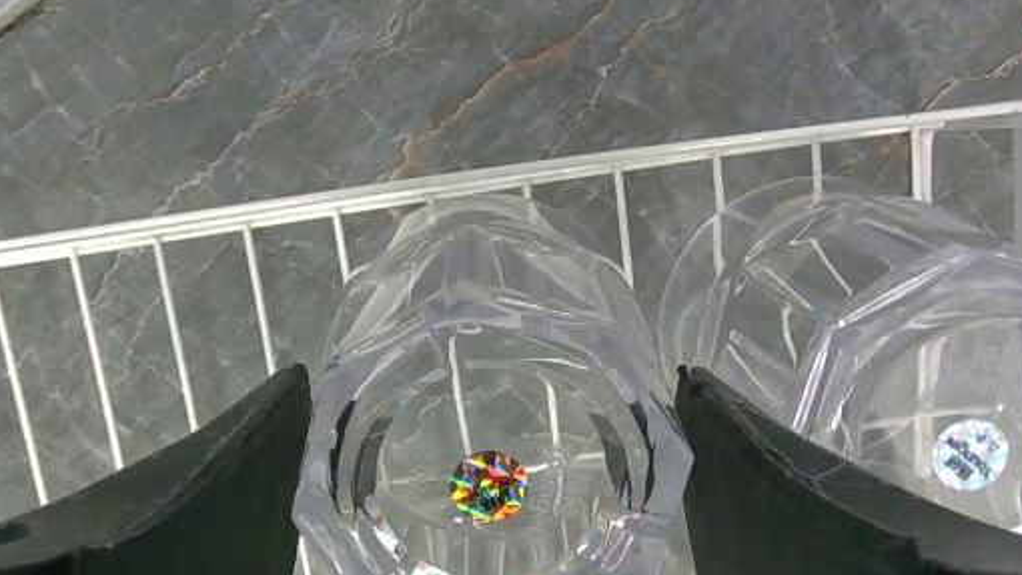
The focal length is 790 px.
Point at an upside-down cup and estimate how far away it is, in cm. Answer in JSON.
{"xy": [495, 435], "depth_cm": 13.4}
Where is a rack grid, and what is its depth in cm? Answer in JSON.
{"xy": [107, 345], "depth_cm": 27.6}
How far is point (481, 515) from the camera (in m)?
0.135
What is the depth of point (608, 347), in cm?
12.8
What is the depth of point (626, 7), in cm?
24.9
